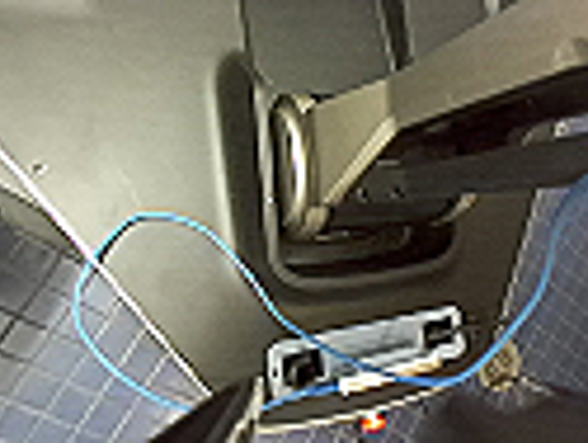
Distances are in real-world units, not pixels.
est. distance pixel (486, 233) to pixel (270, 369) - 287 millimeters
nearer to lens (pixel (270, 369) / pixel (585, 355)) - Pixel (270, 369)
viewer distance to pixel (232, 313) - 379 millimeters
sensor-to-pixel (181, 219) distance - 369 millimeters
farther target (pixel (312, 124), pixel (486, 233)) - Pixel (486, 233)
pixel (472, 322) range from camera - 460 millimeters
